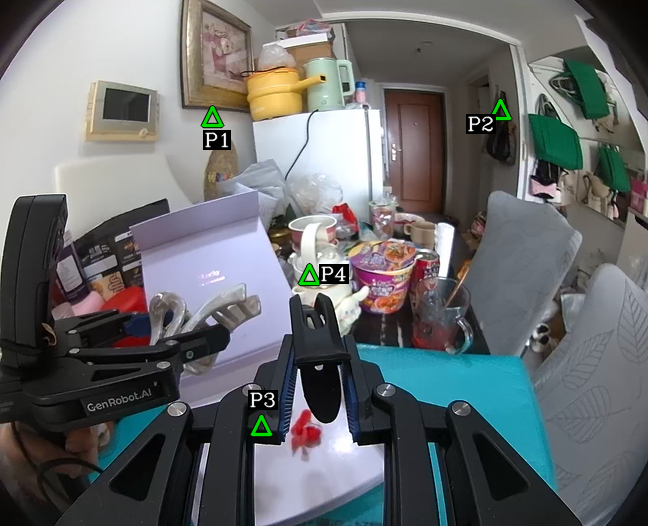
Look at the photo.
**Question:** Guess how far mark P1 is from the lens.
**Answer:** Seen from the camera, mark P1 lies at a depth of 71 centimetres.

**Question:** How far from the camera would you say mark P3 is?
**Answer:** The distance between the lens and mark P3 is 6 centimetres.

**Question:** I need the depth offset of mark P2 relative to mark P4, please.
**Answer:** The depth of mark P2 minus the depth of mark P4 comes out to 93 centimetres.

